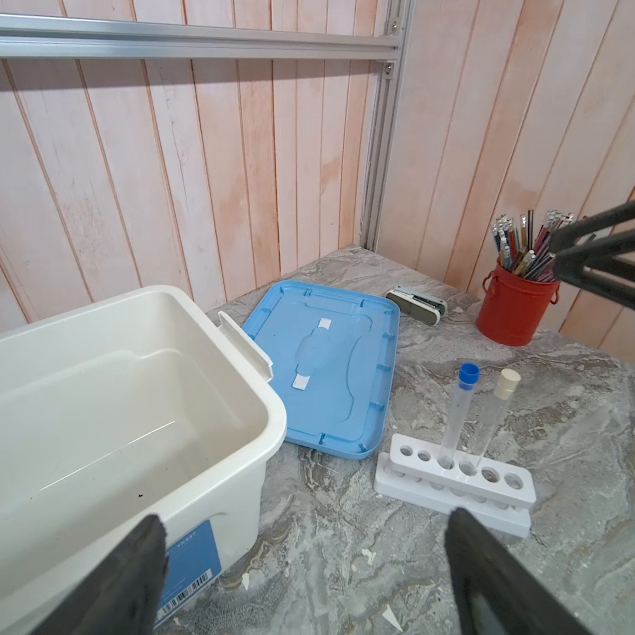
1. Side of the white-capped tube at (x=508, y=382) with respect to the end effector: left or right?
right
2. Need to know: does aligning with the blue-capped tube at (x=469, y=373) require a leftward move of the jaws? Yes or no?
no
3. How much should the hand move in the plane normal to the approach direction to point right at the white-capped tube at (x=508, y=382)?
right by 17.6 centimetres, down by 8.7 centimetres
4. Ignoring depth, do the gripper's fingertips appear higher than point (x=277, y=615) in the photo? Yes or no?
yes
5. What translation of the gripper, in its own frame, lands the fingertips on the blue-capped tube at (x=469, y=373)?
right by 14.3 centimetres, down by 8.1 centimetres, forward by 19.1 centimetres
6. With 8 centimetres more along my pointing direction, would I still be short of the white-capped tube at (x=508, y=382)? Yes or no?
yes
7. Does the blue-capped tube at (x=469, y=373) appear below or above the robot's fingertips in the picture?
above
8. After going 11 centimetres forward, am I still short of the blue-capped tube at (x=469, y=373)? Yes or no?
yes
